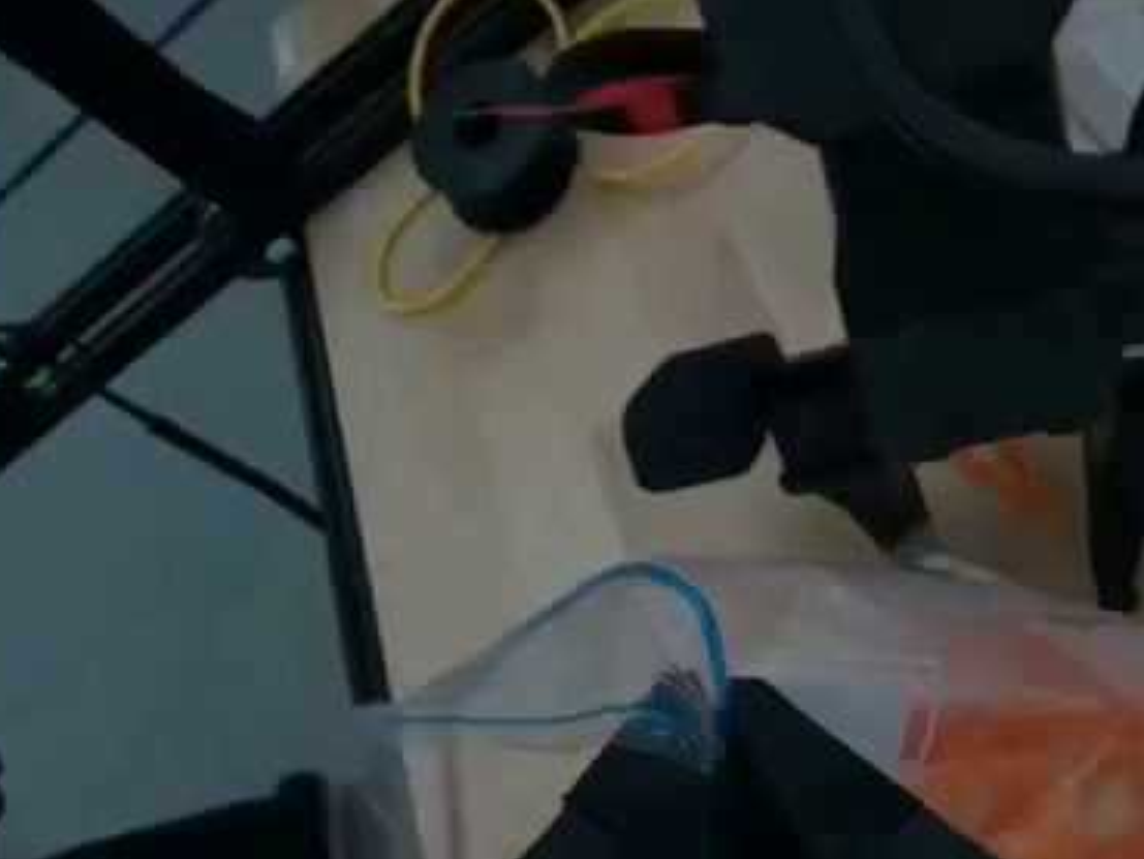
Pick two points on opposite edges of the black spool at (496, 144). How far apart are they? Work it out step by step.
Real span ≈ 7.8 cm
Edge pixels: (439, 81), (554, 207)
Span in the image = √((554 − 439)² + (207 − 81)²) = 171 px
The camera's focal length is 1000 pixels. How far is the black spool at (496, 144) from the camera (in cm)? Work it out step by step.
Distance = focal length × real span / span in the image = 1000 × 7.8 / 171 = 45.6 cm
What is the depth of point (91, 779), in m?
1.696
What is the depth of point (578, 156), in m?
0.454
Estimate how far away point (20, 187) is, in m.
2.518
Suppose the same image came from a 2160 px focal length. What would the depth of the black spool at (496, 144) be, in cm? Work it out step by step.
Distance = focal length × real span / span in the image = 2160 × 7.8 / 171 = 98.5 cm
